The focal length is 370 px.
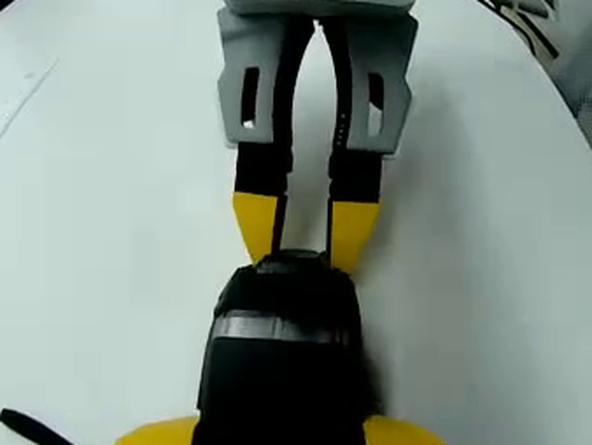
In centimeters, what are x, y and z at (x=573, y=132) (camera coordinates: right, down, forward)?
(25.4, -8.7, 26.2)

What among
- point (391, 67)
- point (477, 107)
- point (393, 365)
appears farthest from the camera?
point (477, 107)

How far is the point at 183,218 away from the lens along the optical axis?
0.227 meters

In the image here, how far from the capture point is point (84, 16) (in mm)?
484

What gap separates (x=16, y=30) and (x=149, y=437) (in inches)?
34.06

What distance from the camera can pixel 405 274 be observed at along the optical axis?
0.199 metres

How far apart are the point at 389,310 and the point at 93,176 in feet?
0.762

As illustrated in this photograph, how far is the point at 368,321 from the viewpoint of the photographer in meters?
0.185

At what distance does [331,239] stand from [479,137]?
0.168 m

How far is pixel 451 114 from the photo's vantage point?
0.889 feet

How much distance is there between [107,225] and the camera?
0.228 metres

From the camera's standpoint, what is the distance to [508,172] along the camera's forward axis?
0.237 metres

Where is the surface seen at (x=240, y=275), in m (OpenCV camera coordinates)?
(-0.016, 0.016, 0.108)

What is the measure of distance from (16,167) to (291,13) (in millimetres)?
297

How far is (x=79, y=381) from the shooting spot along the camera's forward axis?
170mm

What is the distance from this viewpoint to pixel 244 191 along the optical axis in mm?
168

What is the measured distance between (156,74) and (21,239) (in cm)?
20.1

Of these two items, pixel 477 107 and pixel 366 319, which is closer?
pixel 366 319

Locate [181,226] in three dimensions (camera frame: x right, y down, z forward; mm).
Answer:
(-71, 2, 224)

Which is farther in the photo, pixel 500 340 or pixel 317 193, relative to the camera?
pixel 317 193

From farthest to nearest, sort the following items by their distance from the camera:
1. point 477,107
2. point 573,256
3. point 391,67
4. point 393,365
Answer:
1. point 477,107
2. point 573,256
3. point 393,365
4. point 391,67

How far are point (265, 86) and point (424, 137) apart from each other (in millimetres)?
149

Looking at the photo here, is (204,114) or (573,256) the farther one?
(204,114)
